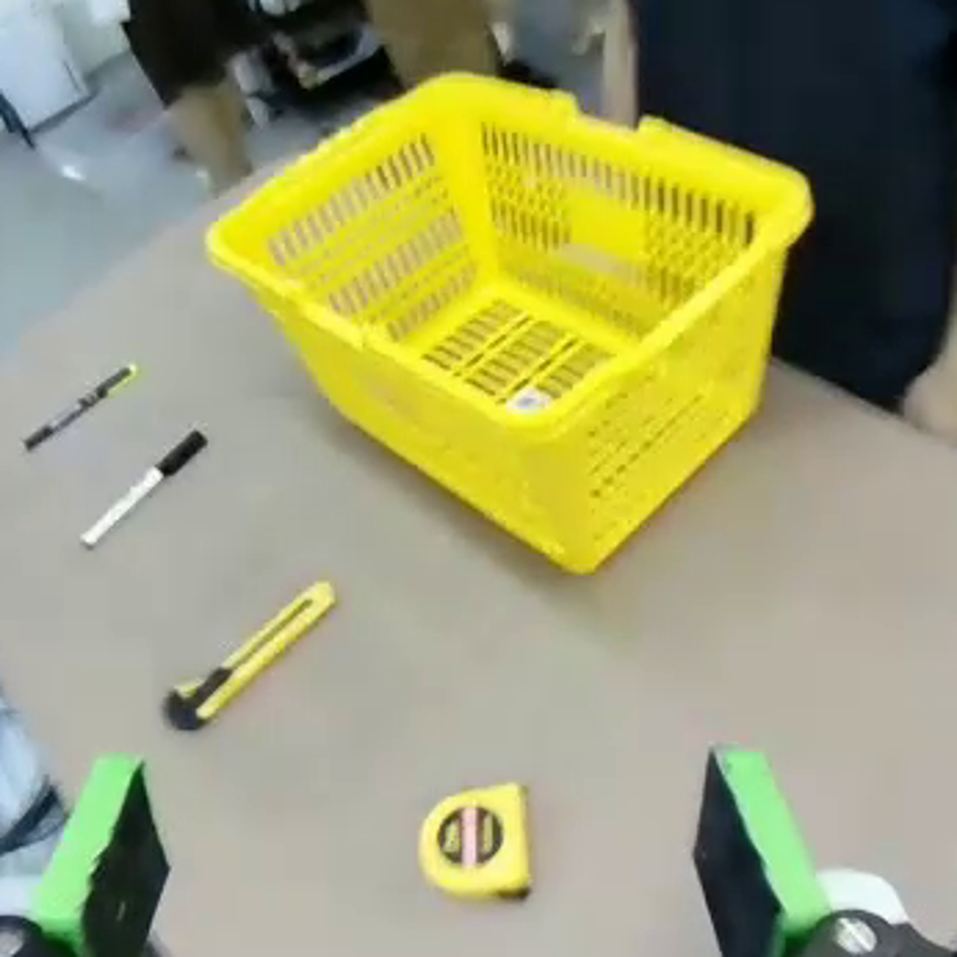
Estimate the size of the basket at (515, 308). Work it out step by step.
Real size ≈ 37.3 cm
Edge pixels: (335, 133), (749, 420)
Apparent size = √((749 - 335)² + (420 - 133)²) = 504 px
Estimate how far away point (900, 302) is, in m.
0.75
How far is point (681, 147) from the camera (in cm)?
61.6
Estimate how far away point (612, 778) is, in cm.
54.8
